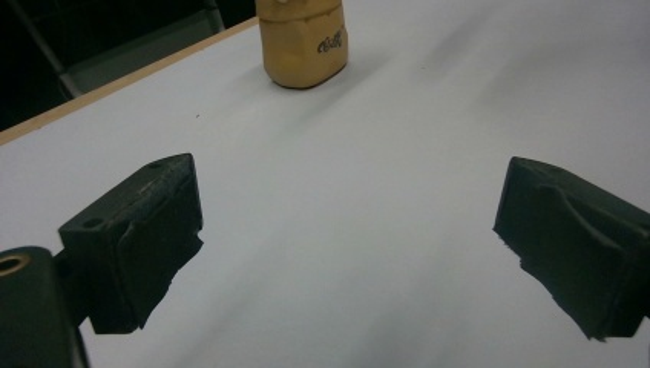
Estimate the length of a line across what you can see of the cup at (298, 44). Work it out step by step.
True size ≈ 7.7 cm
Endpoints: (262, 44), (347, 44)
Size in the image = 347 − 262 = 85 px
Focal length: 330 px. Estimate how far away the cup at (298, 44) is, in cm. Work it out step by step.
Distance = focal length × true size / size in the image = 330 × 7.7 / 85 = 29.9 cm
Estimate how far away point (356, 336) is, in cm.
13.9
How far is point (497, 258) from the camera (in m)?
0.156
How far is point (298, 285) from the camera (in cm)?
16.0
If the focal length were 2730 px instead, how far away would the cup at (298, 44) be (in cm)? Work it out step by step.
Distance = focal length × true size / size in the image = 2730 × 7.7 / 85 = 247.3 cm
